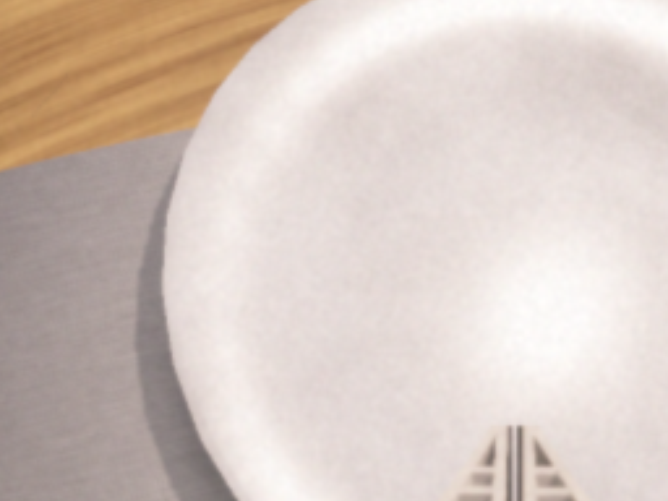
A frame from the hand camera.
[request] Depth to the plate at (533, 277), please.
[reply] 220 mm
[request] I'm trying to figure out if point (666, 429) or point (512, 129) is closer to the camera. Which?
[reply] Point (666, 429)
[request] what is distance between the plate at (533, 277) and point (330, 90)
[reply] 82 mm
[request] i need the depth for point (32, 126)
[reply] 236 mm
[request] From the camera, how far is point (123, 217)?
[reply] 225 mm
